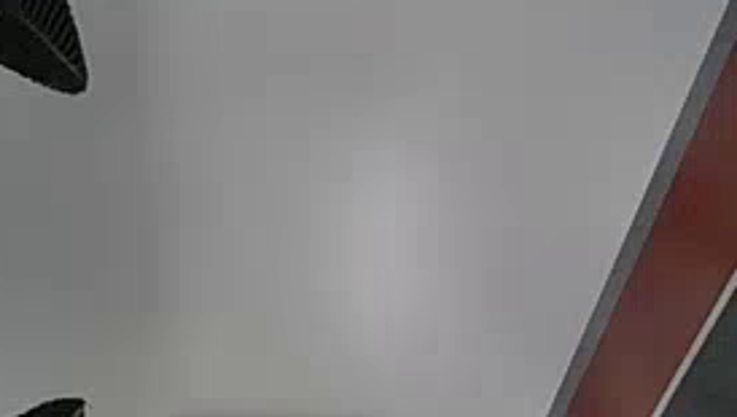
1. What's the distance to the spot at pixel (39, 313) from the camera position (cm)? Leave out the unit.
24.9
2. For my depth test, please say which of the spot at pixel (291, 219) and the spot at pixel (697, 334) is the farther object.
spot at pixel (697, 334)
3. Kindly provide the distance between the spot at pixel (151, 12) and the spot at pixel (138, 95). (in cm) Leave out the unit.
3.3
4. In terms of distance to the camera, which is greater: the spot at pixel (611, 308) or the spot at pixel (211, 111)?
spot at pixel (611, 308)
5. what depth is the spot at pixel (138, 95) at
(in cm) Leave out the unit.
22.9
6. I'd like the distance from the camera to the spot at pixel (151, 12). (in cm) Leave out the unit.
21.8
